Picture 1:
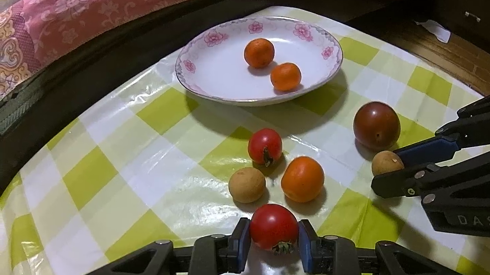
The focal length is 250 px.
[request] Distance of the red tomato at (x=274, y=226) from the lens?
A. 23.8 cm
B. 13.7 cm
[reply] B.
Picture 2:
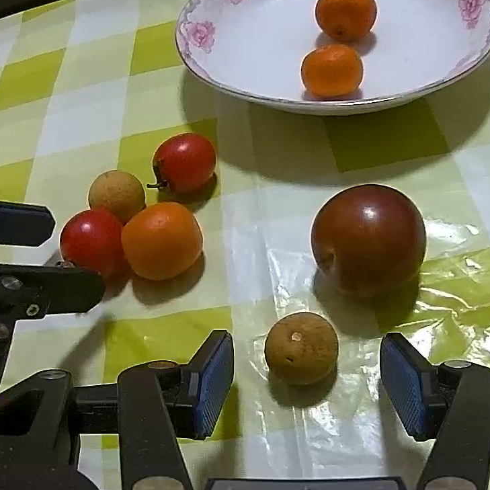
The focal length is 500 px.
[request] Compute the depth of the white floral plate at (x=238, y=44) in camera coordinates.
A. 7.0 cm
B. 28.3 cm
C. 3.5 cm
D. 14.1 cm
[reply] B.
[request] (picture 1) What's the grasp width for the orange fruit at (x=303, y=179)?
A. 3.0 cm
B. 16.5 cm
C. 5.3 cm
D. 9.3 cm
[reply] A.
